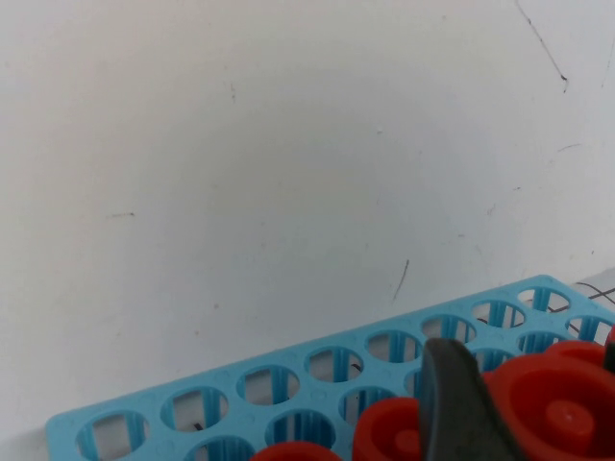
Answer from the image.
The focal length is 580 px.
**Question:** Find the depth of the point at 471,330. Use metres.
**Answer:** 0.291 m.

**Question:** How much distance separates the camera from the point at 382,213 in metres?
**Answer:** 0.307 m.

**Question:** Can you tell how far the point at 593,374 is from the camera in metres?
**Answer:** 0.124 m.

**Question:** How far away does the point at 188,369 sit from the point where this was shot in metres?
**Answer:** 0.285 m.

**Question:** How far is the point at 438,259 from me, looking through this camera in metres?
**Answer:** 0.342 m.

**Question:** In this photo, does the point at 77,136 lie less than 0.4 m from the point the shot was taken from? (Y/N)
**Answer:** Y.

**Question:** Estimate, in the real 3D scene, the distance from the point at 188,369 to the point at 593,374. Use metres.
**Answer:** 0.203 m.

